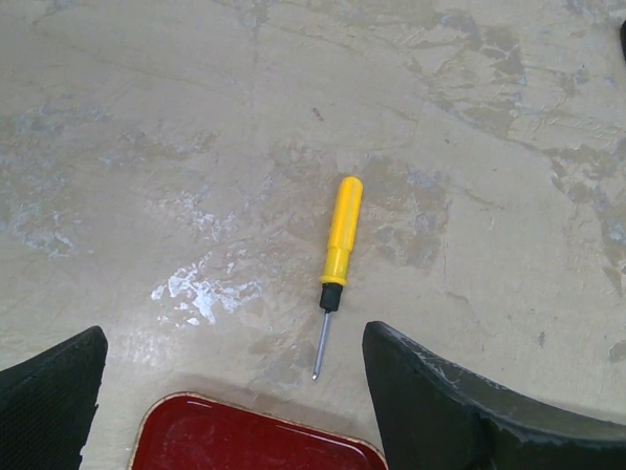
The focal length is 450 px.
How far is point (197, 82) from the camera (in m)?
0.35
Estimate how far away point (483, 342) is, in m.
0.33
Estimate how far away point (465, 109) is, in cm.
36.2
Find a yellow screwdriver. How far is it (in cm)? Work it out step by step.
Location: (345, 215)
Endpoints: (314, 379), (353, 177)
Size in the image = √((353 - 314)² + (379 - 177)²) = 206 px
True size ≈ 14.7 cm
Distance from the camera = focal length × true size / size in the image = 450 × 14.7 / 206 = 32.1 cm
